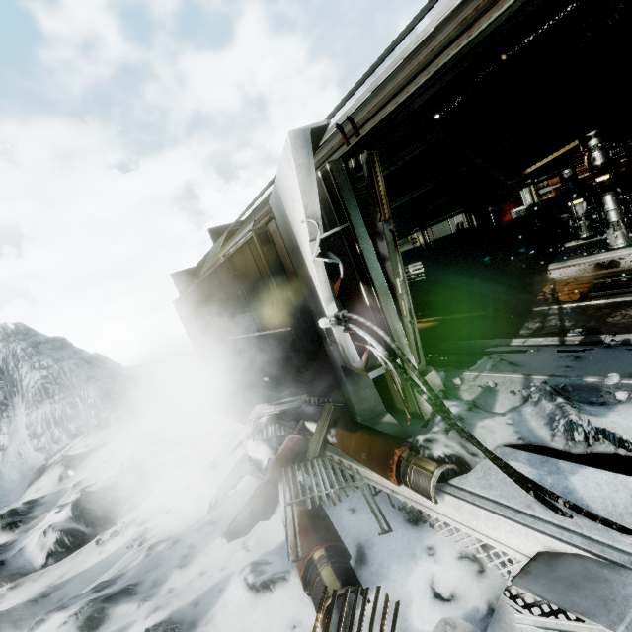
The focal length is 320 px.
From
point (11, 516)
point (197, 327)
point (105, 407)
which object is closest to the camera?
point (11, 516)

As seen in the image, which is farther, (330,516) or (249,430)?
(249,430)

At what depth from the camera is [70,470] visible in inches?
275

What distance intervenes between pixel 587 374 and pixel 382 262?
2665 mm

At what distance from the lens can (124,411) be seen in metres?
9.29

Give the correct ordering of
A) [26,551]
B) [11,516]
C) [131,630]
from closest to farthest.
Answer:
[131,630] → [26,551] → [11,516]

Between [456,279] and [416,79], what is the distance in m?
8.69

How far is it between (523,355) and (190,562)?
4823 millimetres

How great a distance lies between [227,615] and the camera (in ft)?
7.04

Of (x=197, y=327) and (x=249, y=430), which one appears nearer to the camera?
(x=249, y=430)

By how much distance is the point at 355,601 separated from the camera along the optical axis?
5.83 feet

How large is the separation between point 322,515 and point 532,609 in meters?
1.40

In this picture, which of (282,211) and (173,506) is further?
(173,506)

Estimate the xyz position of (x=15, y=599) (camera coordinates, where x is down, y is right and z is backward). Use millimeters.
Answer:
(3138, -3323, -3492)

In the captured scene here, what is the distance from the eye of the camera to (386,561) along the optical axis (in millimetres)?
2168

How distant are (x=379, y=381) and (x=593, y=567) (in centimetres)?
225

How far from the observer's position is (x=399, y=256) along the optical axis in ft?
10.1

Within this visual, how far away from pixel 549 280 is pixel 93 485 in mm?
10385

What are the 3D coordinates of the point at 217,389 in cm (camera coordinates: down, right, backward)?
(189, -253, -813)

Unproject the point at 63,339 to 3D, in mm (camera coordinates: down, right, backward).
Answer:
(956, -10392, -13016)

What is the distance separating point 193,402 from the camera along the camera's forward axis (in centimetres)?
880

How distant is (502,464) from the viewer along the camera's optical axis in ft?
6.63

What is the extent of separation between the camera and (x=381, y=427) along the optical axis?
323 cm
